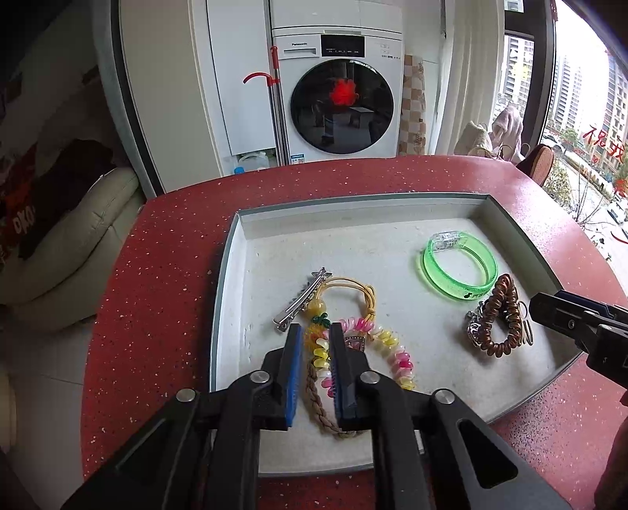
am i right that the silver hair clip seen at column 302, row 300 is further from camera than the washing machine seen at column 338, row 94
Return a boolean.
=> False
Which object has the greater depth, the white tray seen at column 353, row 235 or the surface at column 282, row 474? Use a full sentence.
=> Of the white tray seen at column 353, row 235 and the surface at column 282, row 474, the one farther from the camera is the white tray seen at column 353, row 235.
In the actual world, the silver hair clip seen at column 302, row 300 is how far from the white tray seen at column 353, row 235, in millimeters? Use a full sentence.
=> The 3D distance between the silver hair clip seen at column 302, row 300 and the white tray seen at column 353, row 235 comes to 91 mm.
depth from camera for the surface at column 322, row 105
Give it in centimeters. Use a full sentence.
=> The distance between the lens and the surface at column 322, row 105 is 92.3 cm.
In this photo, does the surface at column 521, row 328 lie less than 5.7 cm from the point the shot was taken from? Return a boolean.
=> False
